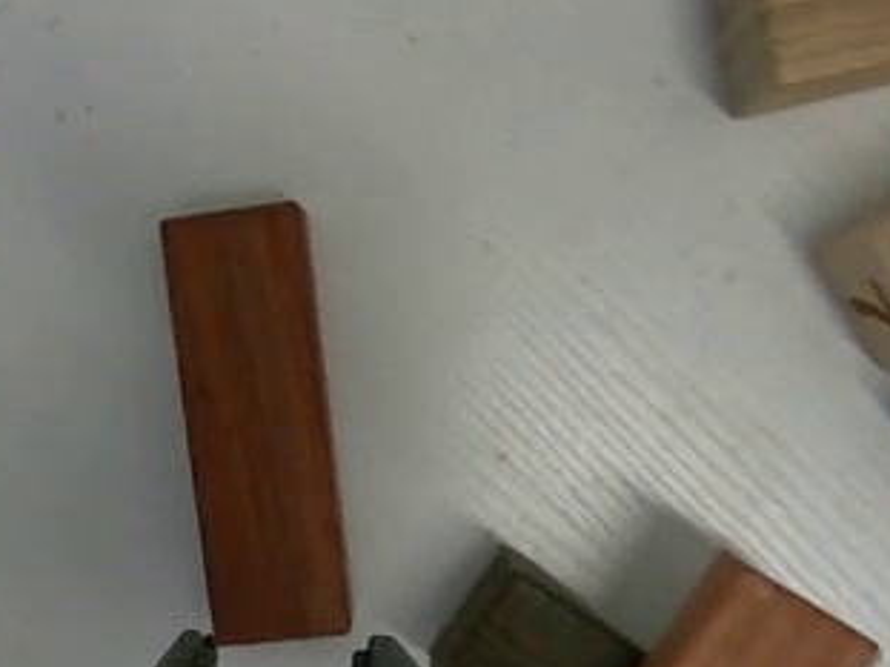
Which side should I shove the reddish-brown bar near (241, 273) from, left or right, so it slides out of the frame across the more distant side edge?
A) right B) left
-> B)
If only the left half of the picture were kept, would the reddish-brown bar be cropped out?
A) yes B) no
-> B)
